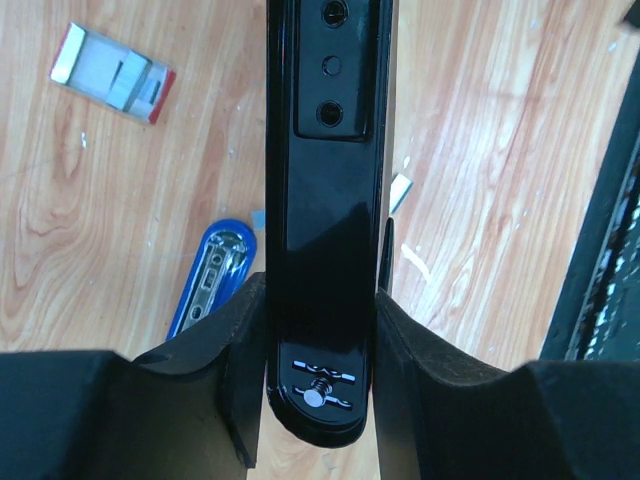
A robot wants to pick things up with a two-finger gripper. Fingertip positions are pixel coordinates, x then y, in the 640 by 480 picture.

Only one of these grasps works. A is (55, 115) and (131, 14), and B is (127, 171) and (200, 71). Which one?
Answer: A

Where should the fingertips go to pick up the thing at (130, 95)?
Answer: [[97, 120], [132, 31]]

